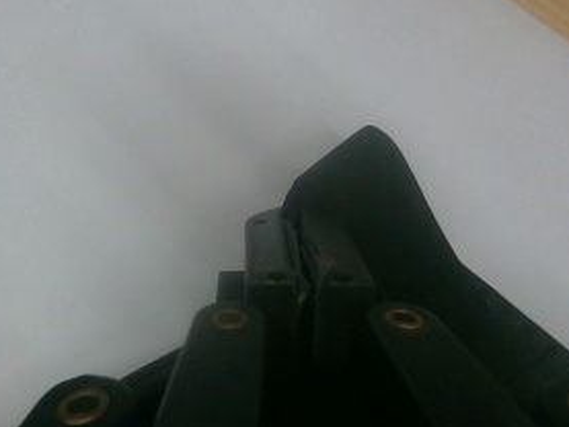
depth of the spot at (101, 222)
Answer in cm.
around 11.9 cm

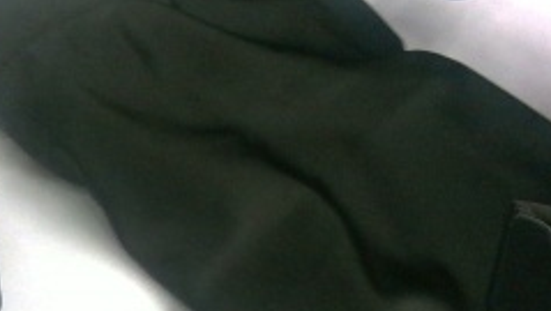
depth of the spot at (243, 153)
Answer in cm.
around 17.2 cm

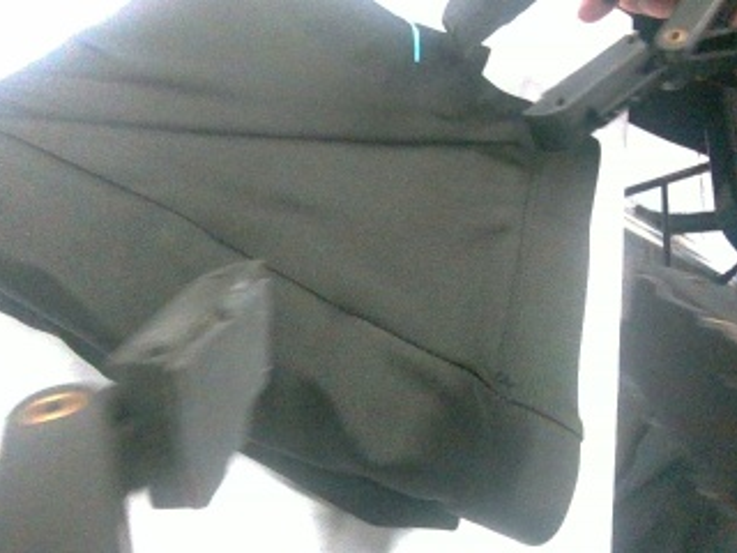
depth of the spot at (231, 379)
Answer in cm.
around 8.1 cm

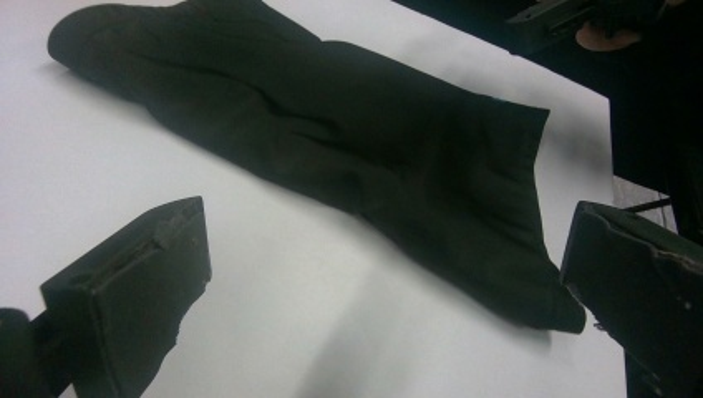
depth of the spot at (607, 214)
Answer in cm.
around 7.5 cm

